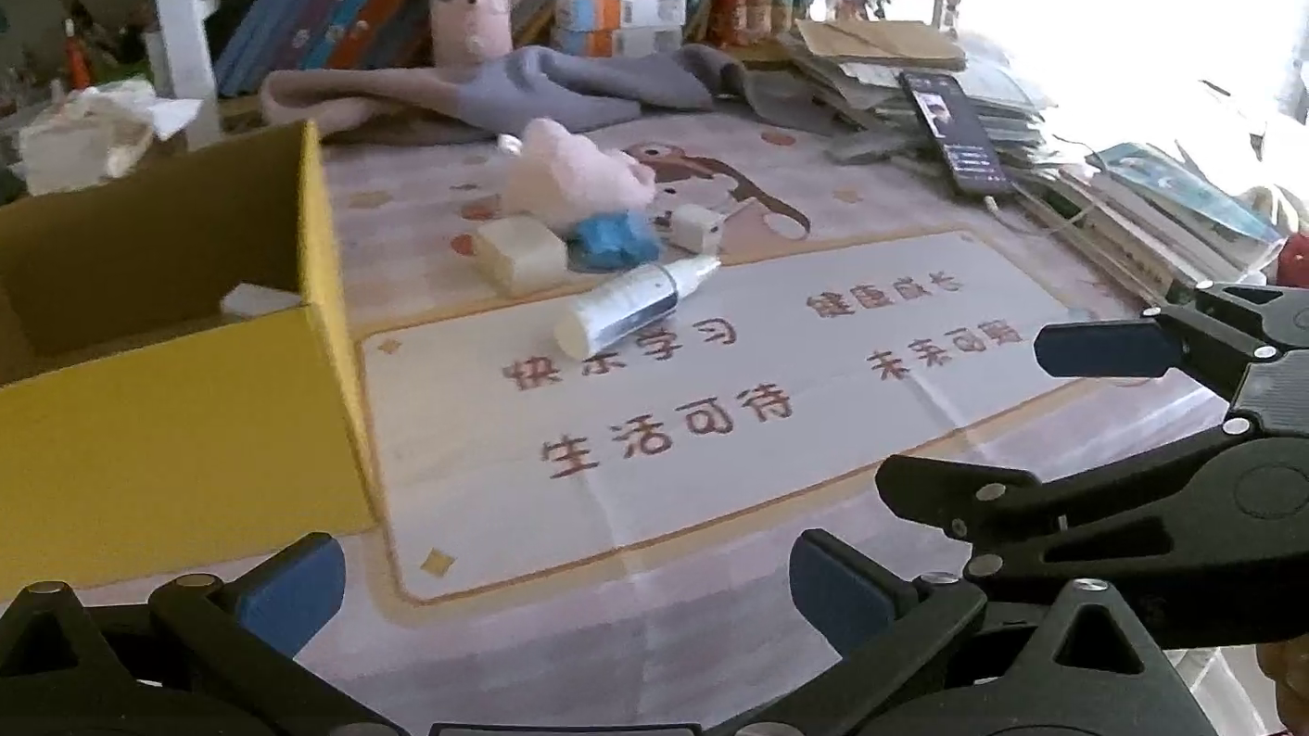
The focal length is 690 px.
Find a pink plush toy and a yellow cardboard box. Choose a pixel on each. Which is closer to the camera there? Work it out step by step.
Pink plush toy: at (565, 180), depth ~ 43.9 cm
Yellow cardboard box: at (65, 410), depth ~ 19.9 cm
Comparison: 19.9 < 43.9
Answer: yellow cardboard box
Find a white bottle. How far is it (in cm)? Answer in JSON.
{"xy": [641, 297], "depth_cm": 38.1}
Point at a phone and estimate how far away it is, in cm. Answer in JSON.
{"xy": [976, 171], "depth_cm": 55.7}
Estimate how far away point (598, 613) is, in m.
0.263
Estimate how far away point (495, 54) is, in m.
0.678
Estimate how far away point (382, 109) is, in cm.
61.0
